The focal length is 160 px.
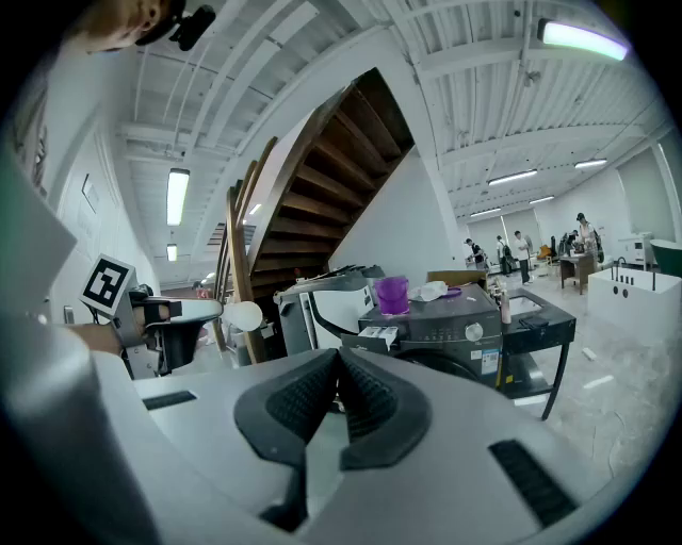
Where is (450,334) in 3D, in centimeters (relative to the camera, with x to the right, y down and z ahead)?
(41.1, 24.5, 51.9)

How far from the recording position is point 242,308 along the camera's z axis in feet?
0.76

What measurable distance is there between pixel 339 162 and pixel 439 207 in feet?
4.11

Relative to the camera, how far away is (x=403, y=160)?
1.78 metres

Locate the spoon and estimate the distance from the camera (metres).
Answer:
(243, 316), 0.229 metres

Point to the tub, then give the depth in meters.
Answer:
(391, 295), 0.715 meters

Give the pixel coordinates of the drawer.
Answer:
[375, 337]

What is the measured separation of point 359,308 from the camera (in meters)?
1.04

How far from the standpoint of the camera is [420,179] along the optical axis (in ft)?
5.69

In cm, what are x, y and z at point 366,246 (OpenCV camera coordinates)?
(33.4, -33.4, 220.8)

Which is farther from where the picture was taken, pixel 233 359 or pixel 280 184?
pixel 233 359

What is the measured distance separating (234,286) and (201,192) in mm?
1501

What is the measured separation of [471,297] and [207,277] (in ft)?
16.75

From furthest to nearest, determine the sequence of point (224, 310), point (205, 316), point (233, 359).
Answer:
point (233, 359), point (224, 310), point (205, 316)

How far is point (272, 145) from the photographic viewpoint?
1171 mm

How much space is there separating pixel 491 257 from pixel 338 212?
16.360ft

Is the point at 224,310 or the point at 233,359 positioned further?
the point at 233,359

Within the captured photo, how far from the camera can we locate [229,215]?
61.41 inches

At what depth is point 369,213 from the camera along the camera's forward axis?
2124 mm

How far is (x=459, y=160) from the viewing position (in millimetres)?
1885
